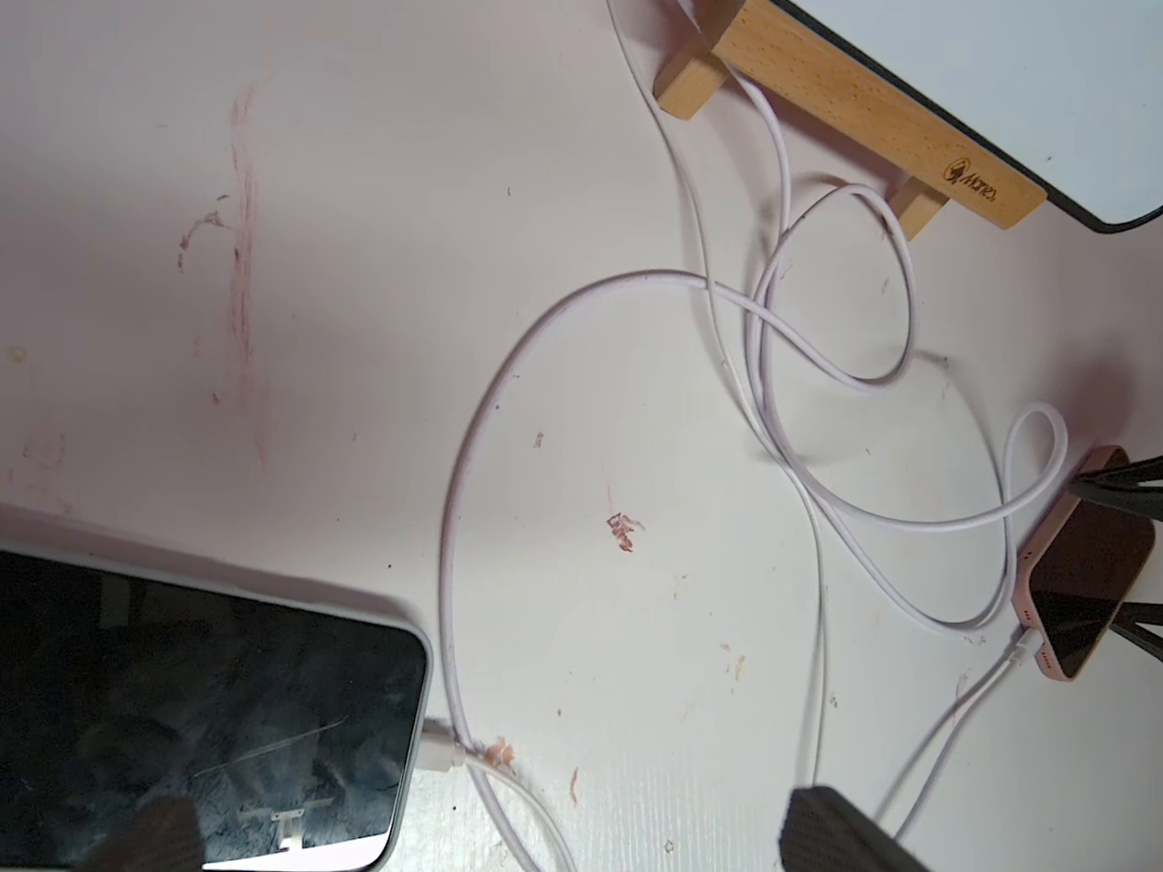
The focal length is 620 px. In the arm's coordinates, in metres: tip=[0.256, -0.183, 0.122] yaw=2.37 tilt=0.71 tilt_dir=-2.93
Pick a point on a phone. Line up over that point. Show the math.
Phone: pixel (25, 689)
Spot straight below the gripper: (347, 681)
Offset right in the image ~ -0.081 m
Offset up in the image ~ 0.005 m
Image right, in the arm's axes = (cos(yaw), sin(yaw)) = (cos(2.37), sin(2.37)) = (-0.717, 0.697)
Image up, in the arm's axes = (-sin(yaw), cos(yaw)) = (-0.697, -0.717)
Move = offset right * image right + offset up * image up = -0.081 * (-0.717, 0.697) + 0.005 * (-0.697, -0.717) = (0.055, -0.060) m
Target = tip + move = (0.256, -0.183) + (0.055, -0.060) = (0.311, -0.243) m
Length of the move = sqrt(0.055**2 + (-0.060)**2) = 0.081 m
Lined up before the move (within 0.02 m)? 0.081 >= 0.02, so no
